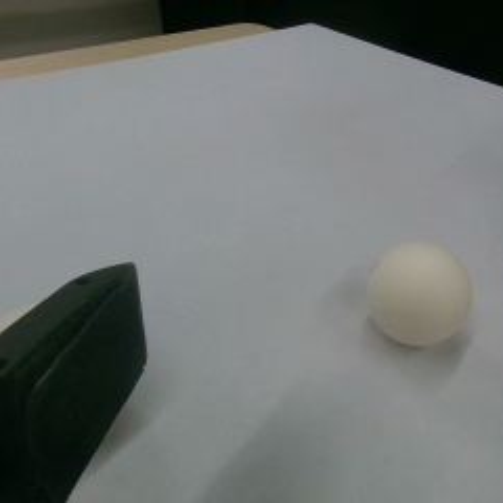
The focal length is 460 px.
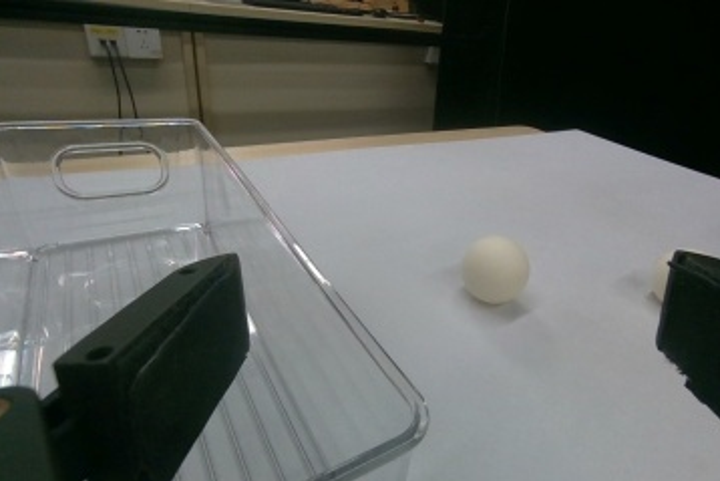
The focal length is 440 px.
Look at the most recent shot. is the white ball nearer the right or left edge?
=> Right.
